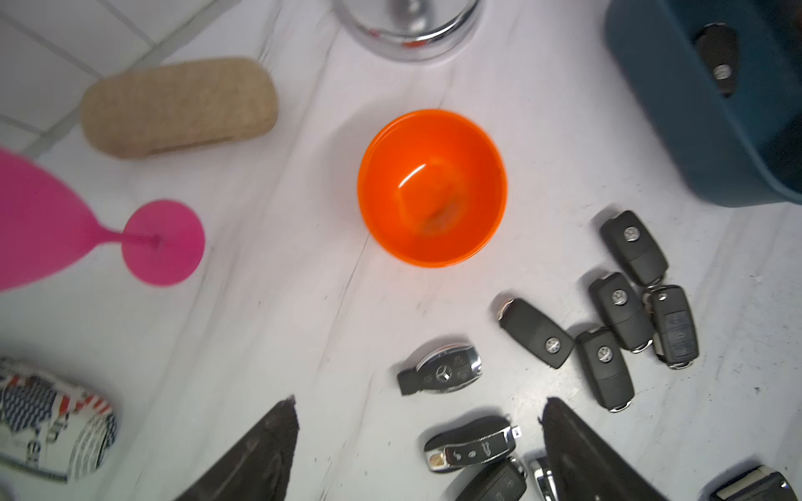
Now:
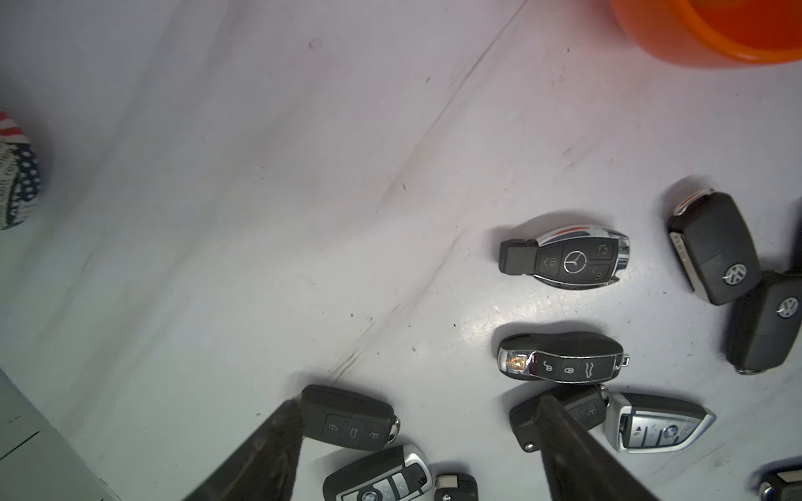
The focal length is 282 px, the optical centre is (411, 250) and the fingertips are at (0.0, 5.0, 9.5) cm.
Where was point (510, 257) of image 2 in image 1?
[401, 384]
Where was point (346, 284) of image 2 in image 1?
[307, 436]
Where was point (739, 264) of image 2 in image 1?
[551, 338]
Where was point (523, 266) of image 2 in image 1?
[414, 387]
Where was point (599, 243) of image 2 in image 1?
[454, 356]
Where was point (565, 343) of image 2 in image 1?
[467, 432]
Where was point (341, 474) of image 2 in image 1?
out of view
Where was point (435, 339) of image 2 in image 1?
[378, 460]
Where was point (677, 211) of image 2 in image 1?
[499, 315]
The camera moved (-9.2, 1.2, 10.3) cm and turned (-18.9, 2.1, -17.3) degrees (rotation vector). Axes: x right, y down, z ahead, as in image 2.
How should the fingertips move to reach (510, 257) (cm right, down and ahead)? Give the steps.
Same point in image 1: (401, 384)
Lens distortion: small
Corrected for the turn = (401, 384) rotated by (18.9, -2.1, 17.3) degrees = (369, 274)
Disparity in x = 369 - 510 = -141 px
Pixels from centre = 369 - 411 = -42 px
Depth = (focal length · move right - pixels from centre · move ahead) / disparity = (282 · (-9.2) - (-42) · 10.3) / (-141) = (-2594.4 - (-432.6)) / (-141) = -2161.8 / (-141) = 15.3 cm
Right of the camera = (x - centre x) · depth / focal length = (510 - 411) · 15.3 / 282 = 5.4 cm
Down from the camera = (y - centre y) · depth / focal length = (257 - 250) · 15.3 / 282 = 0.4 cm
From the fingertips = (right, down, depth) - fingertips = (5.4, 0.4, 15.3) - (0.0, 5.0, 9.5) = (5.4, -4.6, 5.8) cm
Is that point where the fingertips would close? no
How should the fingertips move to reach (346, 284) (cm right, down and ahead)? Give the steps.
Same point in image 1: (307, 436)
Lens distortion: small
Corrected for the turn = (307, 436) rotated by (18.9, -2.1, 17.3) degrees = (276, 291)
Disparity in x = 276 - 346 = -70 px
Pixels from centre = 276 - 411 = -135 px
Depth = (focal length · move right - pixels from centre · move ahead) / disparity = (282 · (-9.2) - (-135) · 10.3) / (-70) = (-2594.4 - (-1390.5)) / (-70) = -1203.9 / (-70) = 17.2 cm
Right of the camera = (x - centre x) · depth / focal length = (346 - 411) · 17.2 / 282 = -4.0 cm
Down from the camera = (y - centre y) · depth / focal length = (284 - 250) · 17.2 / 282 = 2.1 cm
From the fingertips = (right, down, depth) - fingertips = (-4.0, 2.1, 17.2) - (0.0, 5.0, 9.5) = (-4.0, -2.9, 7.7) cm
Is that point where the fingertips would close? no
